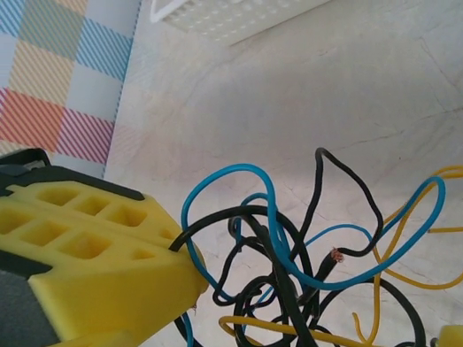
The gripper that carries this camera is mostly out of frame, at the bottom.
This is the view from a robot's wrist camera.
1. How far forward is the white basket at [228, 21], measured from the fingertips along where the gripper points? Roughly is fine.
29 cm.
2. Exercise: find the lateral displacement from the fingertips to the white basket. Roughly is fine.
5 cm to the left.
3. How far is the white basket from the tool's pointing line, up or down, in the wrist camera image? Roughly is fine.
9 cm up.
